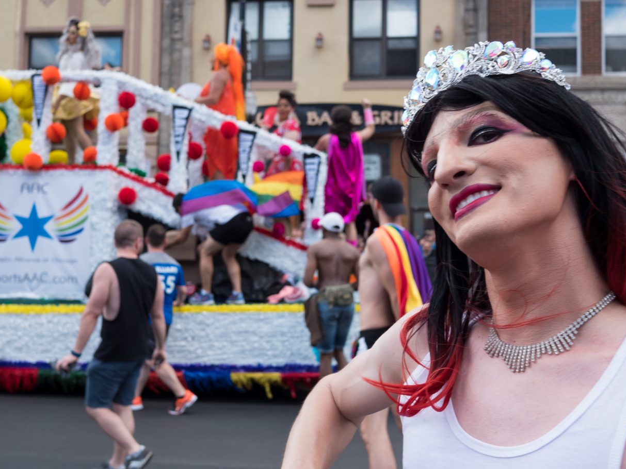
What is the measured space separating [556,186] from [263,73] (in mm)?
16986

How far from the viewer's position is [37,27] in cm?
1784

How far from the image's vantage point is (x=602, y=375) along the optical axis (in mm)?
1138

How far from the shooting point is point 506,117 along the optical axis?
128 cm

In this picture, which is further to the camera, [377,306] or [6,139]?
[6,139]

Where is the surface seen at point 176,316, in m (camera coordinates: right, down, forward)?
(-1.40, 0.85, 7.82)

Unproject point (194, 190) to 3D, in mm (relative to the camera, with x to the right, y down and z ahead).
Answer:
(-1270, -467, 8120)

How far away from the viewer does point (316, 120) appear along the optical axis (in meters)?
17.0

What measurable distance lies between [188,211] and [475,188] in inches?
279

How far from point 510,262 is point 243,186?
23.2 feet

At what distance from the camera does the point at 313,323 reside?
6.86 metres

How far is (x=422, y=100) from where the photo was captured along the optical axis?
145cm

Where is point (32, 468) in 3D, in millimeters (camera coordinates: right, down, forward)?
(-1910, 1596, 5179)

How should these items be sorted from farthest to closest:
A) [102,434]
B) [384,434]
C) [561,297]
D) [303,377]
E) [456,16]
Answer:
[456,16], [303,377], [102,434], [384,434], [561,297]

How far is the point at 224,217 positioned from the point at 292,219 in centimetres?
196

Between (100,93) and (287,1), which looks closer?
(100,93)

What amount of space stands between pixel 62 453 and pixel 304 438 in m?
4.83

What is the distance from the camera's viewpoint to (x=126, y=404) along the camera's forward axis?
17.3 ft

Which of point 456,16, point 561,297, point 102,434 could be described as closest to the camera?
point 561,297

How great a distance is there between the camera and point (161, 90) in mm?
8837

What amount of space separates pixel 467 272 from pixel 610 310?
0.35 m

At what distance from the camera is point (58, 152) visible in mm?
9160

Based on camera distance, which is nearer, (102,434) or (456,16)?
(102,434)
